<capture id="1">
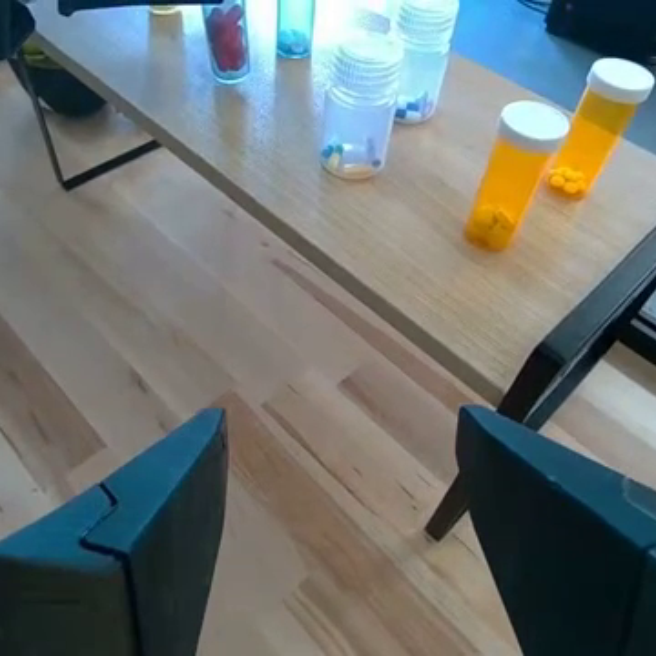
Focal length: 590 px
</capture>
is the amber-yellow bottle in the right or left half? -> right
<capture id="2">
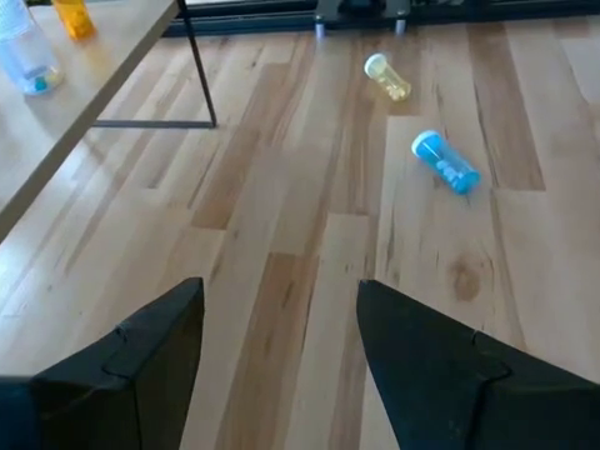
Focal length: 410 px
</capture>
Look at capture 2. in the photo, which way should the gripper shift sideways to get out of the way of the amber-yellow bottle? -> right
